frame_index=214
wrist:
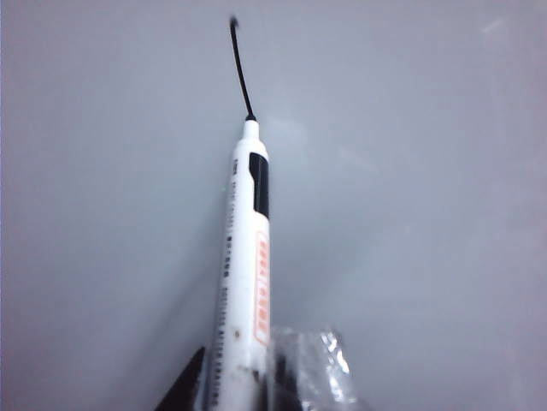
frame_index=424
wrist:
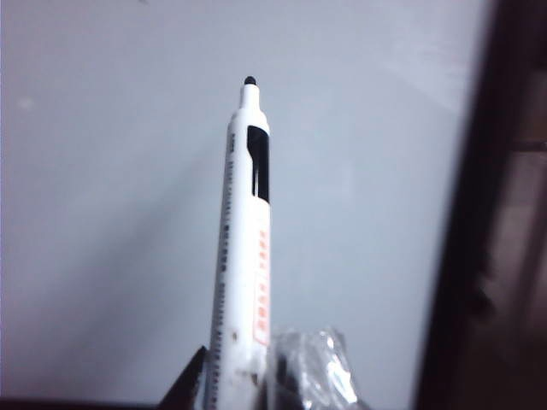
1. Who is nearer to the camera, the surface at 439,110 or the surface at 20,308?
surface at 439,110
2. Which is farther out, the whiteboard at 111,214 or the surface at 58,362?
surface at 58,362
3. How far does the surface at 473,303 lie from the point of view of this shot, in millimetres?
355
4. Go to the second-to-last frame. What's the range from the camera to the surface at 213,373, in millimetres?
86
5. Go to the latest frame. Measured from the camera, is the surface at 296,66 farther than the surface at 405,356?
no
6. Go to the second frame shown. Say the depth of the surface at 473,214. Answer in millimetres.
330
